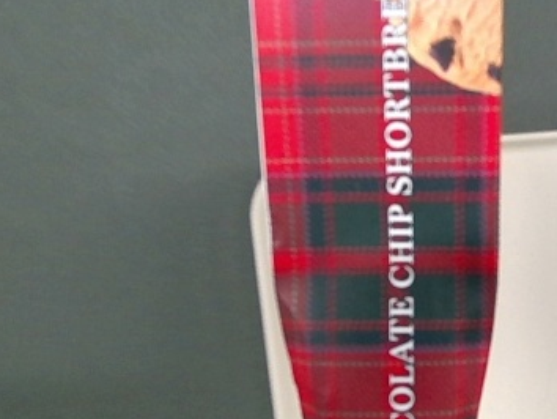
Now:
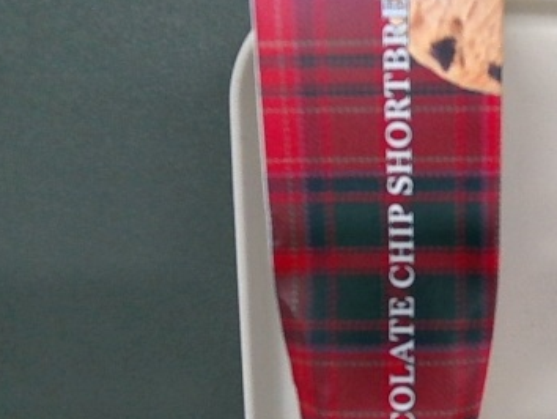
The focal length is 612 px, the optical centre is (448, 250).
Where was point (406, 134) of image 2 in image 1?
moved
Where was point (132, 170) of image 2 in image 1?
[202, 264]
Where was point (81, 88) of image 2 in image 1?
[170, 222]
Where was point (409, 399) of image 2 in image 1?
moved
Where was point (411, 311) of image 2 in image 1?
moved
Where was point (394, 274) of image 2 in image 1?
moved
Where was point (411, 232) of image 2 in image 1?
moved
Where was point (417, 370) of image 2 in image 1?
moved
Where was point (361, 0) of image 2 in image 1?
moved
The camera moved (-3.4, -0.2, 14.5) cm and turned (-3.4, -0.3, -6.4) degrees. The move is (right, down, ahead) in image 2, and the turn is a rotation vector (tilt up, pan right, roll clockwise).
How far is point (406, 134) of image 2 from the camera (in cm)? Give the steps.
Match in image 1: it moved, so can't triangulate
Depth ≈ 9.4 cm
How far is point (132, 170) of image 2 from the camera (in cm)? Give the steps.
Match in image 1: (202, 264)
Lens distortion: small
Without the rotation = (202, 264) rotated by (3.4, 0.3, 6.4) degrees = (207, 200)
Shift in x = 207 - 132 = 75 px
Pixels from centre = 207 - 448 = -241 px
Depth = (focal length × move right - pixels from centre × move ahead) / shift = (612 × (-3.4) - (-241) × 14.5) / 75 = (-2080.8 - (-3494.5)) / 75 = 1413.7 / 75 = 18.8 cm
